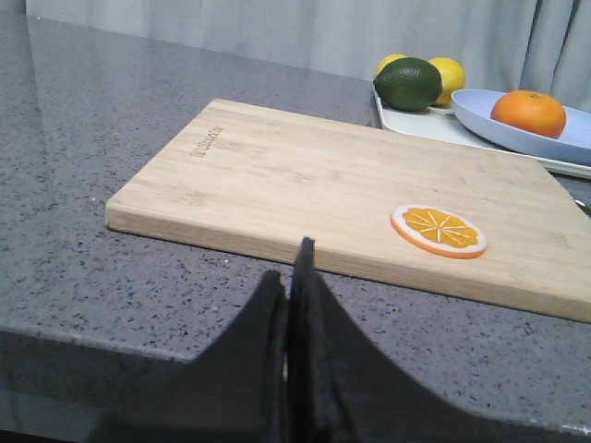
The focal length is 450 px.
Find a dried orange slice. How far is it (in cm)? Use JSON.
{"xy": [440, 231], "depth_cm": 27.7}
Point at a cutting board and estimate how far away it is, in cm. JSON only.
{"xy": [253, 179], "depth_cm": 30.8}
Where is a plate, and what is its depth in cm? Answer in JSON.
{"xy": [575, 148], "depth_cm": 45.4}
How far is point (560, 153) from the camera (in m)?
0.465
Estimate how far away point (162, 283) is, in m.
0.224
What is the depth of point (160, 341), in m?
0.192
